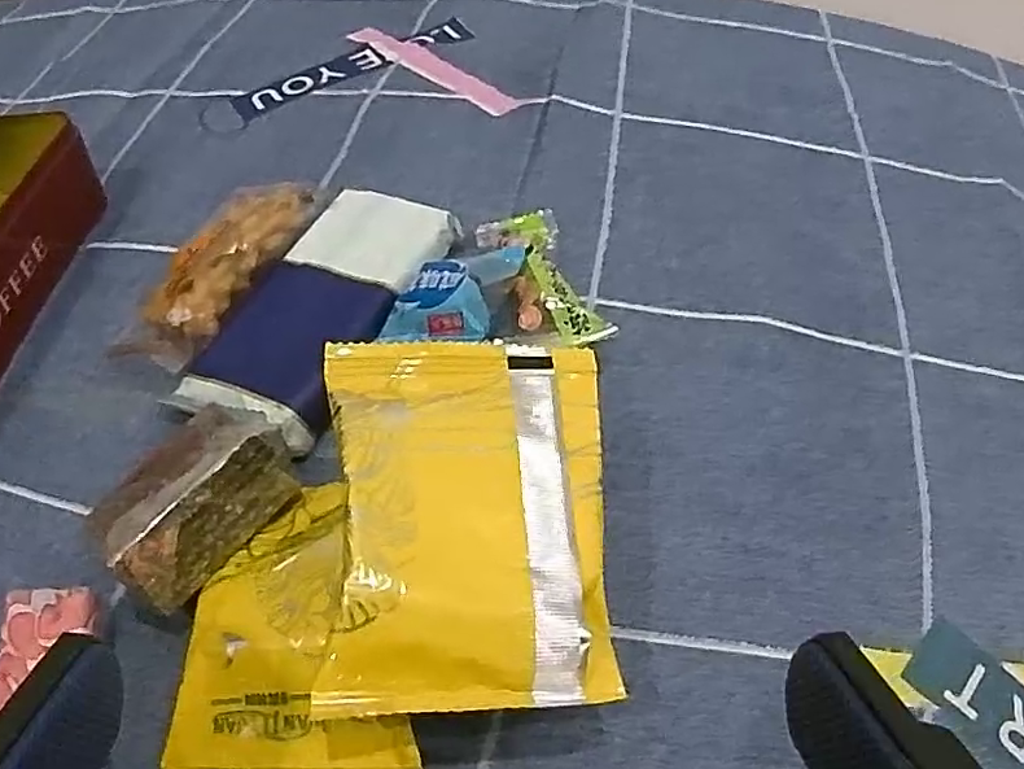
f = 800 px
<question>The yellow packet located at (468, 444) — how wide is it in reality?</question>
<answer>6.0cm.</answer>
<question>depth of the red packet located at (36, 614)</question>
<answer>20.7cm.</answer>
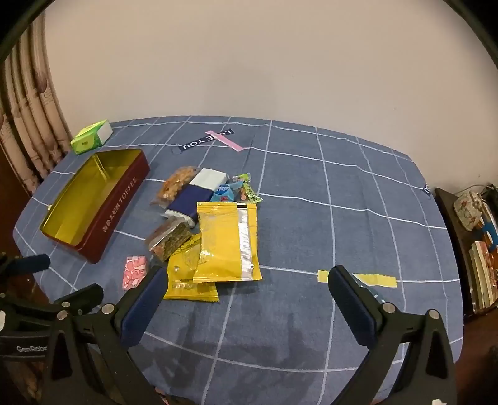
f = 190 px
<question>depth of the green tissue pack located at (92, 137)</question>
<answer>42.0cm.</answer>
